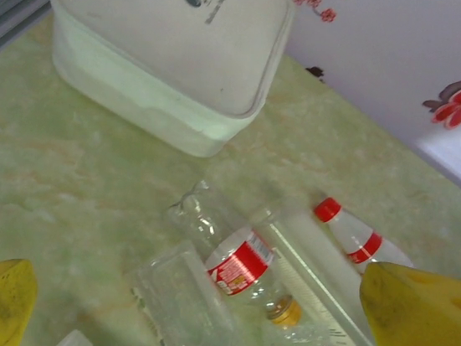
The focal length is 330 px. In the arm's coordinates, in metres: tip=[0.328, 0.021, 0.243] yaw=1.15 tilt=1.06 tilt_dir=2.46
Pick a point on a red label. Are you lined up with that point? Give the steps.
Red label: at (240, 263)
Where the gripper would land if lowered straight down: (88, 303)
Gap right in the image: about 0.116 m
Gap up in the image: about 0.034 m
Image right, in the arm's axes = (cos(yaw), sin(yaw)) = (cos(1.15), sin(1.15)) = (0.408, 0.913)
Image up, in the arm's axes = (-sin(yaw), cos(yaw)) = (-0.913, 0.408)
Move = gap right * image right + gap up * image up = 0.116 * (0.408, 0.913) + 0.034 * (-0.913, 0.408) = (0.016, 0.120) m
Target = tip + move = (0.328, 0.021) + (0.016, 0.120) = (0.344, 0.141) m
Distance to move = sqrt(0.016^2 + 0.120^2) = 0.121 m
Lined up (within 0.02 m)? 0.121 >= 0.02, so no
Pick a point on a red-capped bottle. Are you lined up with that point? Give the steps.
Red-capped bottle: at (357, 240)
Where the gripper would land if lowered straight down: (88, 303)
Gap right in the image: about 0.293 m
Gap up in the image: about 0.077 m
Image right, in the arm's axes = (cos(yaw), sin(yaw)) = (cos(1.15), sin(1.15)) = (0.408, 0.913)
Image up, in the arm's axes = (-sin(yaw), cos(yaw)) = (-0.913, 0.408)
Move = gap right * image right + gap up * image up = 0.293 * (0.408, 0.913) + 0.077 * (-0.913, 0.408) = (0.049, 0.299) m
Target = tip + move = (0.328, 0.021) + (0.049, 0.299) = (0.377, 0.320) m
Distance to move = sqrt(0.049^2 + 0.299^2) = 0.303 m
Lined up (within 0.02 m)? 0.303 >= 0.02, so no
